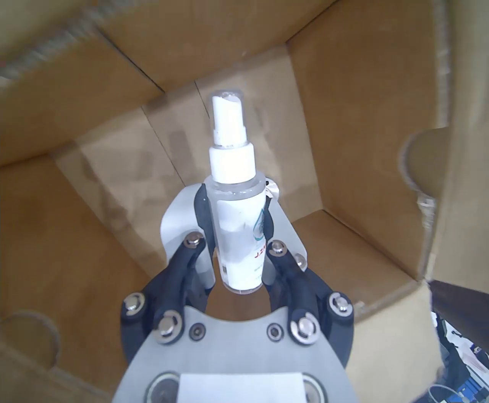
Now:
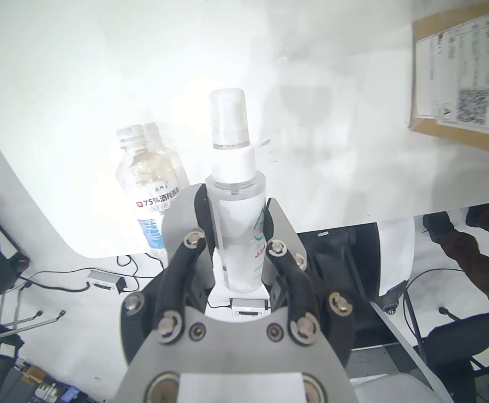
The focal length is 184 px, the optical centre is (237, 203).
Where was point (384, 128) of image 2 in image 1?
hidden
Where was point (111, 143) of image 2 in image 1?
out of view
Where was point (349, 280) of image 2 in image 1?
hidden
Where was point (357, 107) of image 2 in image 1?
hidden
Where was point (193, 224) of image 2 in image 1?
moved
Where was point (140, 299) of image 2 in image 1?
on the gripper
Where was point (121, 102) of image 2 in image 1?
out of view
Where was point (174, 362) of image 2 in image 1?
on the gripper
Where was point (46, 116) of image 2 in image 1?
out of view
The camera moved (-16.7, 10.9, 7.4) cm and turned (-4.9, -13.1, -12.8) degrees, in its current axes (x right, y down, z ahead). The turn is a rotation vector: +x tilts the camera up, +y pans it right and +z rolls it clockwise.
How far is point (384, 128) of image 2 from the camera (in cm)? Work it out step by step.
Same point in image 1: hidden, so can't triangulate
Estimated depth ≈ 20.6 cm
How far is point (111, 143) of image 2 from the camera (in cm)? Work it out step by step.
Same point in image 1: out of view, so can't triangulate
Estimated depth ≈ 24.8 cm
